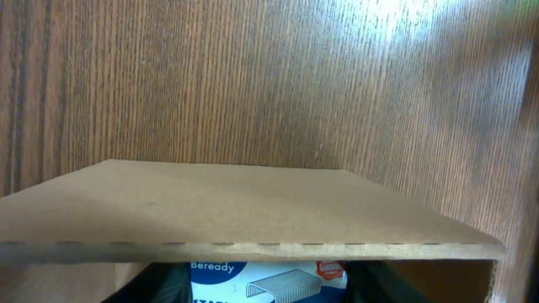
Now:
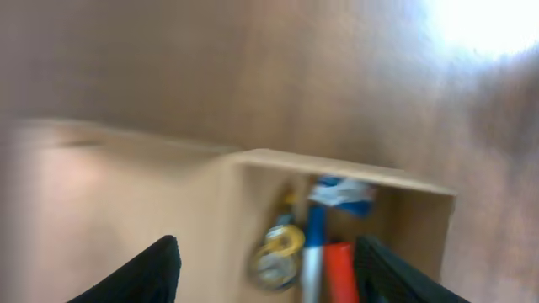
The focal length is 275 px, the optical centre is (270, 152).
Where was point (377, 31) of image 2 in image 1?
out of view
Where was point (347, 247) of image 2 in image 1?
out of view
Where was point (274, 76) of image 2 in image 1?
[111, 17]
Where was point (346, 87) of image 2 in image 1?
[248, 39]
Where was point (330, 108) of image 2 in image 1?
[224, 77]
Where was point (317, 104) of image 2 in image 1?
[199, 71]
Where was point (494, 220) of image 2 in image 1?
[459, 223]
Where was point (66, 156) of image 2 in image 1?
out of view
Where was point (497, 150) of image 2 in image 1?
[462, 128]
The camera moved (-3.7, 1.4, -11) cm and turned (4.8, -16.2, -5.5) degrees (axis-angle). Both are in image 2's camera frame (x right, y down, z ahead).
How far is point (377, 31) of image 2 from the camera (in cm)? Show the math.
Match in image 1: out of view, so can't triangulate
Estimated depth ≈ 25.3 cm
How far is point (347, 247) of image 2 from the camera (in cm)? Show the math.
Match in image 1: out of view, so can't triangulate
Estimated depth ≈ 24.0 cm
